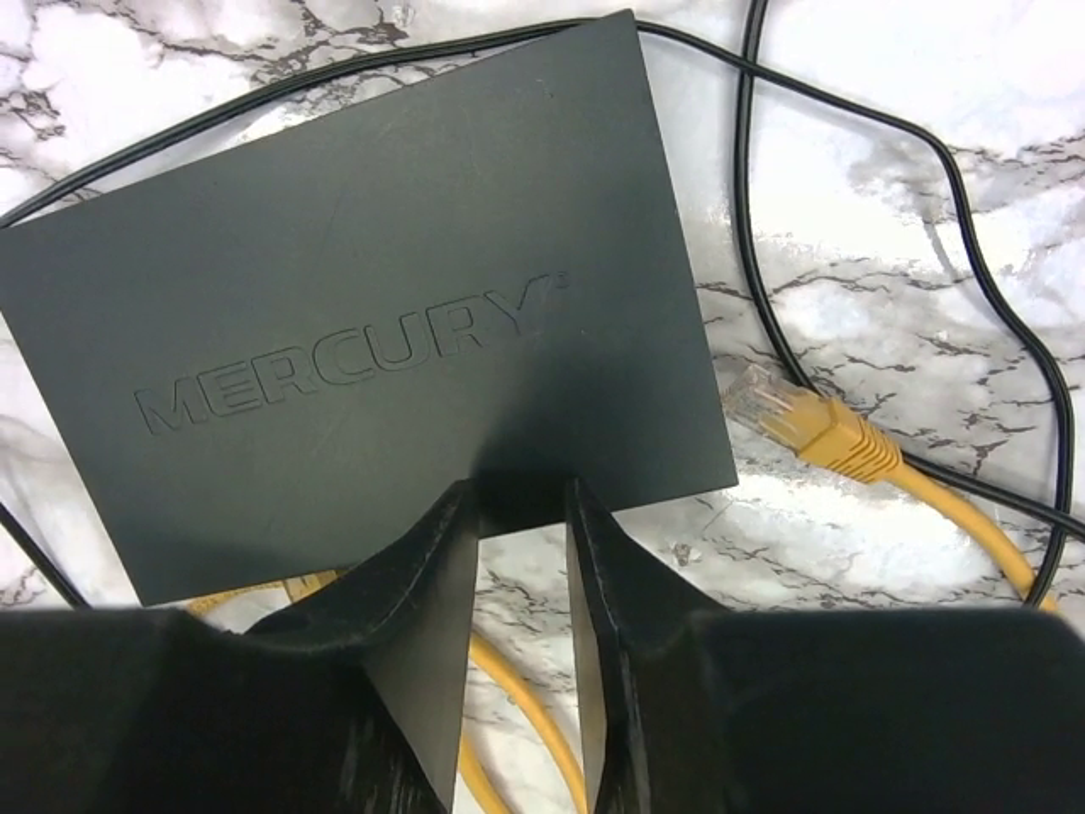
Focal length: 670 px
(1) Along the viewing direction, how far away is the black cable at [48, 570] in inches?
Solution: 8.1 inches
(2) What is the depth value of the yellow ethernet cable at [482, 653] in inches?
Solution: 7.6 inches
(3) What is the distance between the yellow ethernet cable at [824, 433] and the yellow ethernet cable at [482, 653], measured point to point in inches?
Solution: 4.5 inches
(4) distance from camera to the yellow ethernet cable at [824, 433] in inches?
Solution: 5.6 inches
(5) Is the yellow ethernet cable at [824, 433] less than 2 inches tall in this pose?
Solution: yes
